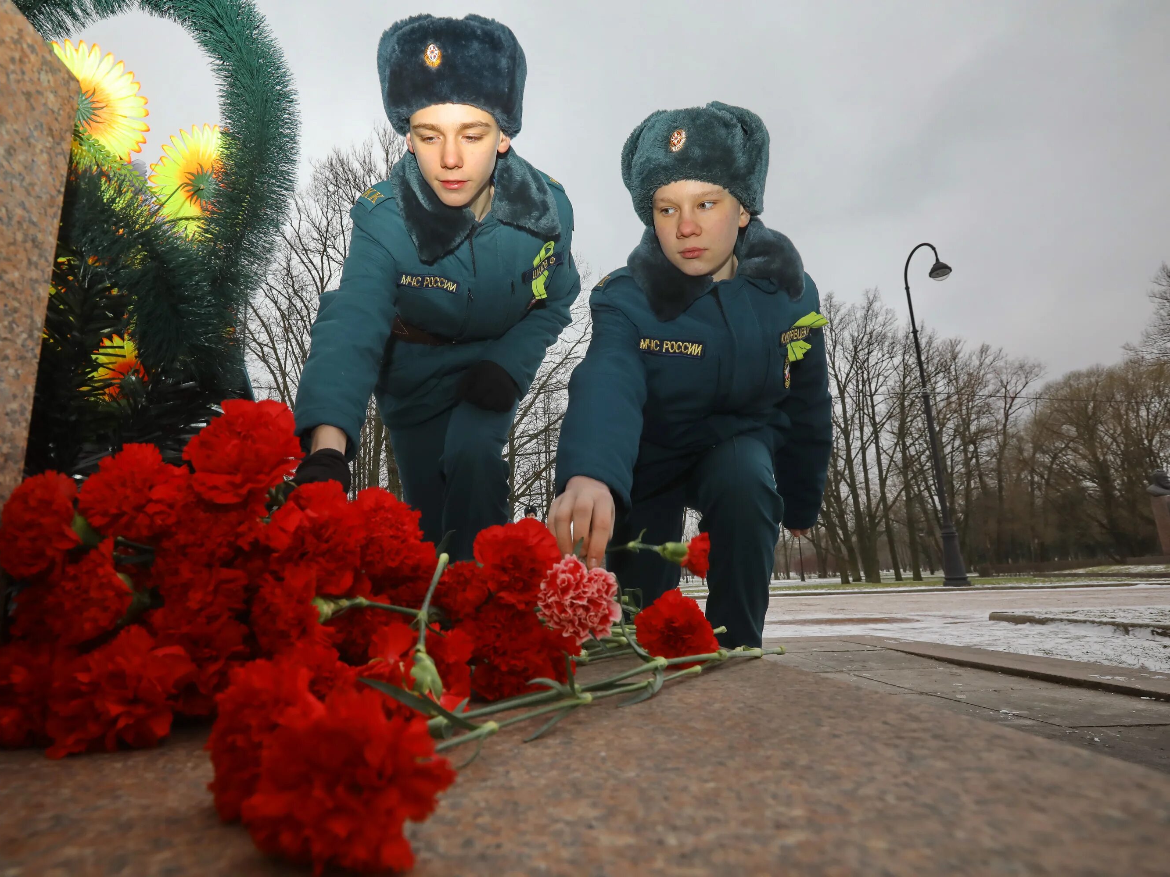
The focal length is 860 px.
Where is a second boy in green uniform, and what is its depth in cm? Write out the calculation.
Position in the image: (441, 280)
Edge pixels: (425, 532), (476, 16)
Size in pixels = √((476 − 425)² + (532 − 16)²) = 519 px
Physical size ≈ 84.8 cm
Distance = focal length × physical size / size in pixels = 860 × 84.8 / 519 = 140.5 cm
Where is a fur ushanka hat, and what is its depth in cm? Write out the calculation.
Position in the image: (451, 69)
Edge pixels: (378, 62), (524, 75)
Size in pixels = √((524 − 378)² + (75 − 62)²) = 147 px
Physical size ≈ 24.0 cm
Distance = focal length × physical size / size in pixels = 860 × 24.0 / 147 = 140.4 cm
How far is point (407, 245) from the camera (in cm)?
136.6
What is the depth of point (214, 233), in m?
1.313
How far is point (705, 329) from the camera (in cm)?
137.3
